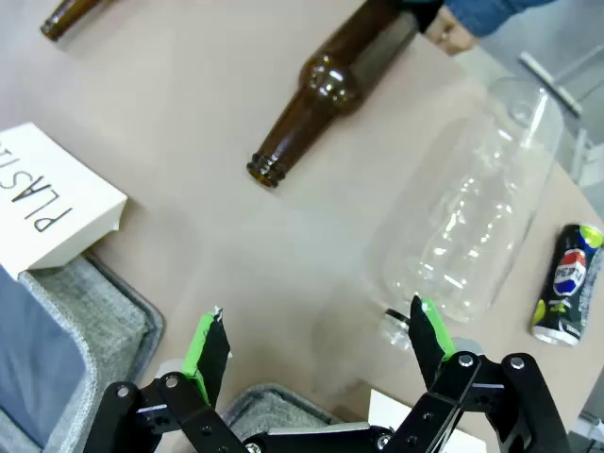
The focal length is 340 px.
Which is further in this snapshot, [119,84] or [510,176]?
[510,176]

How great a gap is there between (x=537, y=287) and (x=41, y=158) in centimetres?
43.5

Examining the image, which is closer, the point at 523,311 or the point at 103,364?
the point at 103,364

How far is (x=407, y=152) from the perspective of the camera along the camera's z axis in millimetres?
270

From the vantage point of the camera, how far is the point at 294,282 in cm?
24.9

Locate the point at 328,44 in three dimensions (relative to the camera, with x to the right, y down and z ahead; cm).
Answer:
(2.0, -13.9, 22.5)

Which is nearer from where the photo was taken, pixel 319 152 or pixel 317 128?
pixel 317 128

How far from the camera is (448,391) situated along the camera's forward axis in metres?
0.083

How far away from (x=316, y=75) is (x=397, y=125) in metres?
0.089

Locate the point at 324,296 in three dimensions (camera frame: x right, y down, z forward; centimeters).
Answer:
(1.6, 4.7, 25.1)

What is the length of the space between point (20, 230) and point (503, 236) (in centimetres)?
36.4

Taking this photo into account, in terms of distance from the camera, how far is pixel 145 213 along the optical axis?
0.241 meters

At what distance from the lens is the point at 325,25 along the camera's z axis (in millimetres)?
274

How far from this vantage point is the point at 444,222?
268 millimetres

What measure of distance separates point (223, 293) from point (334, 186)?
0.381 feet

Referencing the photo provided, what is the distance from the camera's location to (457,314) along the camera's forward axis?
26.2 cm

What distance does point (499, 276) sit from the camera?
0.270 metres

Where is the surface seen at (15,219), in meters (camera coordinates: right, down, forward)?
(-0.165, -0.008, 0.147)

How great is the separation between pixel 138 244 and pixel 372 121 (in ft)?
0.690

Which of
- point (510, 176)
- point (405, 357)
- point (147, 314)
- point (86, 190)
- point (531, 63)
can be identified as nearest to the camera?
point (86, 190)

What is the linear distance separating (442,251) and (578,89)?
1862 millimetres

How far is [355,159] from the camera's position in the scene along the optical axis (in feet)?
0.866

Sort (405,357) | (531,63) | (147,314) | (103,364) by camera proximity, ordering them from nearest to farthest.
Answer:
(103,364) < (147,314) < (405,357) < (531,63)
